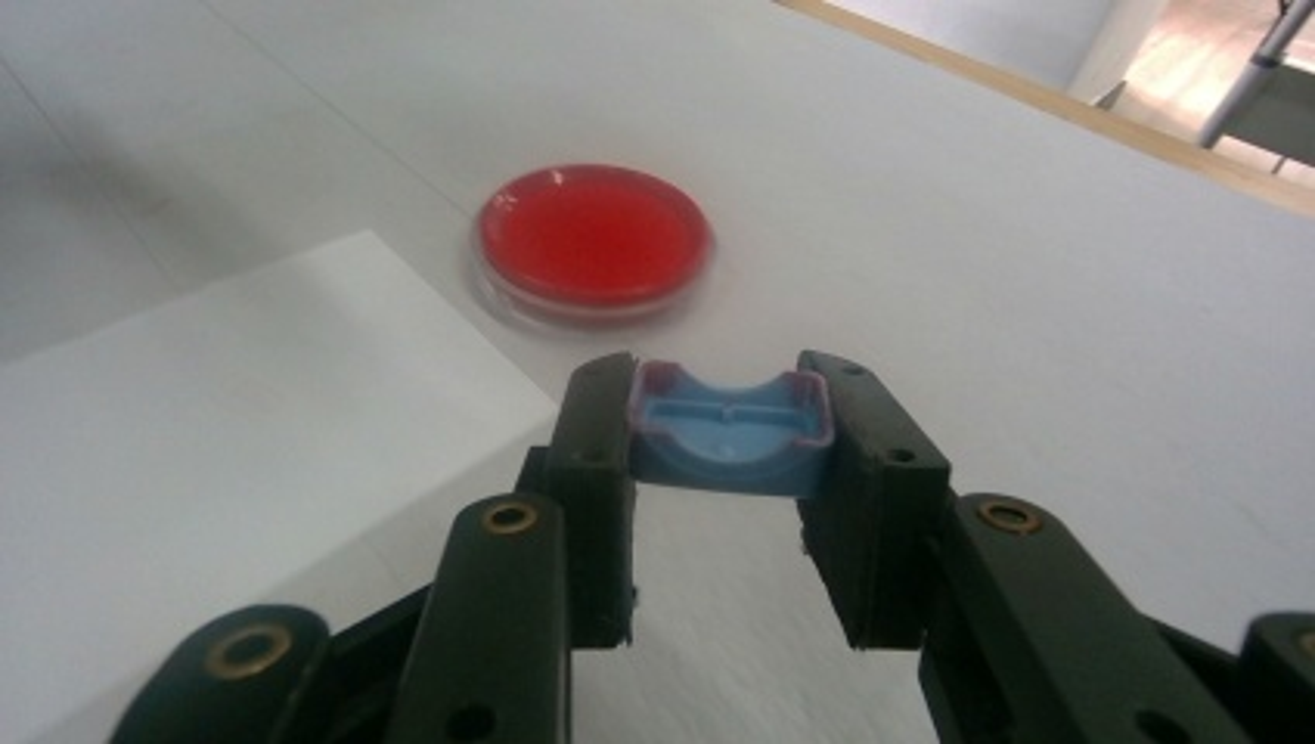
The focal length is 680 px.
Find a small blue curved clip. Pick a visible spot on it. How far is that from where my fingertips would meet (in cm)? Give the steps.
Where the fingertips would meet: at (709, 422), depth ≈ 11.2 cm
Small blue curved clip: at (730, 435), depth ≈ 7.7 cm
Ahead = object depth - fingertip depth = 7.7 - 11.2 = -3.5 cm
Right of the fingertips ≈ 0.0 cm
Down from the fingertips ≈ -0.1 cm
Distance = √(ahead² + right² + down²) = √((-3.5)² + 0.0² + (-0.1)²) = 3.5 cm
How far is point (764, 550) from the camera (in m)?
0.162
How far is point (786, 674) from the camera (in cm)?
14.2
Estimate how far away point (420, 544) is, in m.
0.154
